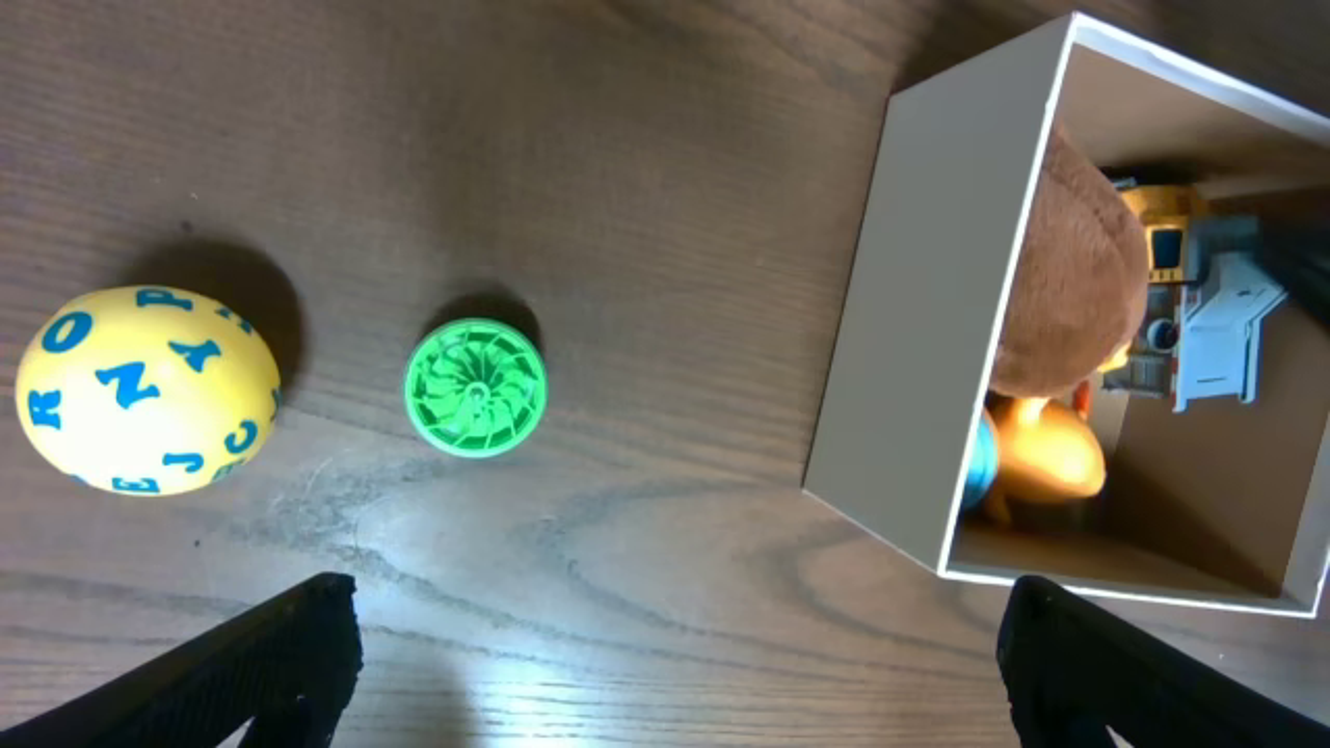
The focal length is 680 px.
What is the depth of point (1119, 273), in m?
0.26
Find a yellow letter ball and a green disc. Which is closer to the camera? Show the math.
Yellow letter ball: pixel (146, 387), depth ~ 18.6 cm
Green disc: pixel (472, 387), depth ~ 24.7 cm
Depths: 18.6 < 24.7
Closer to the camera: yellow letter ball
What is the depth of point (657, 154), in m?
0.28
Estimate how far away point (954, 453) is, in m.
0.23
